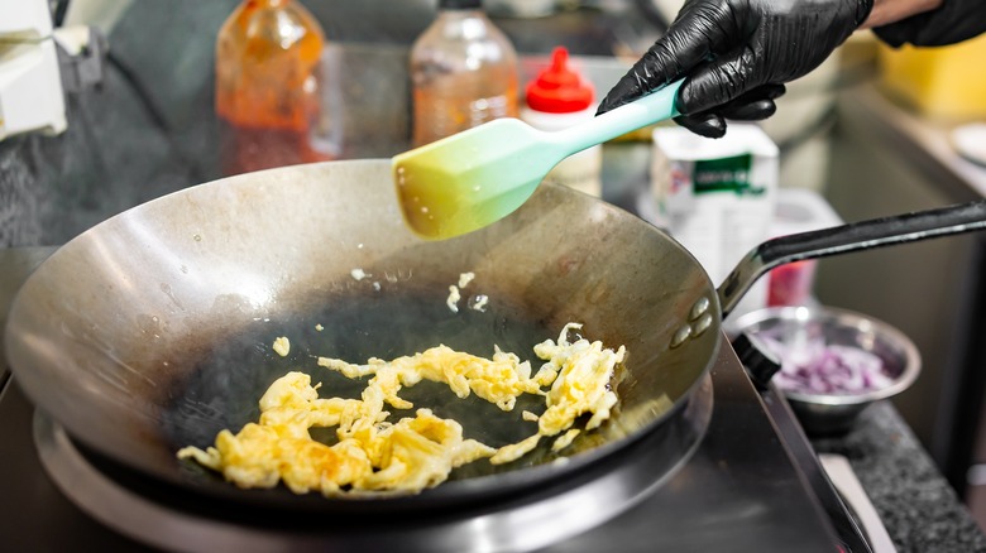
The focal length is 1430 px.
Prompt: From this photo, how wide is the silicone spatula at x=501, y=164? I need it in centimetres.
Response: The silicone spatula at x=501, y=164 is approximately 5.0 centimetres in width.

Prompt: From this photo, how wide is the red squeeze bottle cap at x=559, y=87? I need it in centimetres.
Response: The red squeeze bottle cap at x=559, y=87 is approximately 4.8 centimetres in width.

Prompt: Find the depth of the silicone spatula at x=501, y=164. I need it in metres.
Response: The silicone spatula at x=501, y=164 sits 0.799 metres from the camera.

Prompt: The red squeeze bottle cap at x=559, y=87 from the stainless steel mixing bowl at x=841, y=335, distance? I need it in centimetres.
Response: A straight line from the red squeeze bottle cap at x=559, y=87 to the stainless steel mixing bowl at x=841, y=335 would be 29.1 centimetres long.

